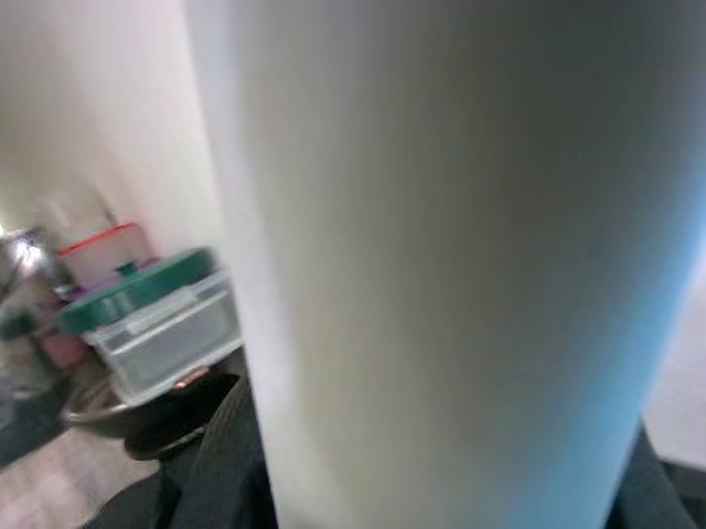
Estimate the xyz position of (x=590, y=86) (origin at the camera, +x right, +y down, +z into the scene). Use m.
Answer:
(0.021, -0.017, 0.041)

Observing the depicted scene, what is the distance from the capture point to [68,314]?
30.47 inches

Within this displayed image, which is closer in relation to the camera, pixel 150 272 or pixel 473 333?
pixel 473 333

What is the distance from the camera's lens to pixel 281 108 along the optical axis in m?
0.044

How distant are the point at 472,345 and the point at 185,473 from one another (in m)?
0.048

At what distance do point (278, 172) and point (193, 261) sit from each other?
880 millimetres

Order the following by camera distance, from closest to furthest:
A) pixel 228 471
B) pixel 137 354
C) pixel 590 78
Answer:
pixel 590 78 → pixel 228 471 → pixel 137 354

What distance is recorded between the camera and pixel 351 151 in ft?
0.142

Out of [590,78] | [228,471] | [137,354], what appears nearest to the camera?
[590,78]

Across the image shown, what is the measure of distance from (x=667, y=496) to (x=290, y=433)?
51 mm

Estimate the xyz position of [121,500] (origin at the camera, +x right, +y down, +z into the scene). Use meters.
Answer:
(-0.032, 0.032, 0.060)

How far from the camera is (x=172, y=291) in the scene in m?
0.841

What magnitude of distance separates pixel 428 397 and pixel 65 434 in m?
1.042

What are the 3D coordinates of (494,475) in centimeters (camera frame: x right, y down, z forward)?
(1.7, 2.6, 5.5)

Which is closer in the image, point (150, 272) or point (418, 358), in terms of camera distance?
point (418, 358)

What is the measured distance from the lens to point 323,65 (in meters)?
0.041

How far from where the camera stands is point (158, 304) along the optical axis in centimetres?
82.0

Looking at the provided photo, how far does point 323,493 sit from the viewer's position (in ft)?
0.198

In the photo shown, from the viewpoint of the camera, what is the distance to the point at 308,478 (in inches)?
2.41

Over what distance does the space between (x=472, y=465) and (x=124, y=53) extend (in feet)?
3.211

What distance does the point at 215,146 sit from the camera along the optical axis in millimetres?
49

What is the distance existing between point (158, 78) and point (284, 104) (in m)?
0.872
